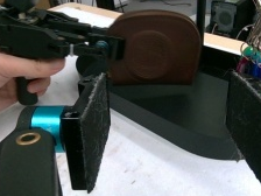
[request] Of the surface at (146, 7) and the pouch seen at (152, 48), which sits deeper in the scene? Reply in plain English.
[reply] Of the surface at (146, 7) and the pouch seen at (152, 48), the one with the larger depth is the surface at (146, 7).
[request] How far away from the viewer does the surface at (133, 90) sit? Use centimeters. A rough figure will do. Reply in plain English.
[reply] The estimated depth of the surface at (133, 90) from the camera is 34 cm.
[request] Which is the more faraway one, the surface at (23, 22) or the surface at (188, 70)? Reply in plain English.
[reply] Checking the surface at (23, 22) against the surface at (188, 70), the farther from the camera turns out to be the surface at (188, 70).
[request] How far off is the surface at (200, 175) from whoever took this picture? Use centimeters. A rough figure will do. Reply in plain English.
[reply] Along the camera's viewing axis, the surface at (200, 175) is 22 cm out.
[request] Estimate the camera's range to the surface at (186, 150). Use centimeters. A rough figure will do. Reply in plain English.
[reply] The surface at (186, 150) appears at a camera distance of 25 cm.
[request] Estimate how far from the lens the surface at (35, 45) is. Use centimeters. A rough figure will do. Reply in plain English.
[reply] The range from the camera to the surface at (35, 45) is 25 cm.
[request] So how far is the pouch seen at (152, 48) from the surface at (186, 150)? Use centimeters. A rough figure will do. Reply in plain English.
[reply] The direct distance between the pouch seen at (152, 48) and the surface at (186, 150) works out to 12 cm.
